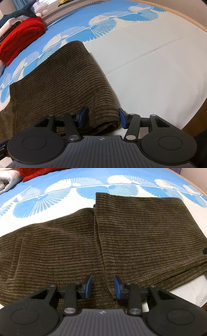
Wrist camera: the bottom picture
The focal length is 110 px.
Question: What distance separates the spot at (22, 293) from the bed near (136, 180)? (in cm)
Answer: 61.4 centimetres.

Question: Give me the range from the camera to the brown corduroy pants near (79, 244). (in cm)
Answer: 20.1 centimetres.

Question: Check: the bed near (136, 180) nearer than 22 centimetres to camera? Reply YES or NO.
Answer: NO.

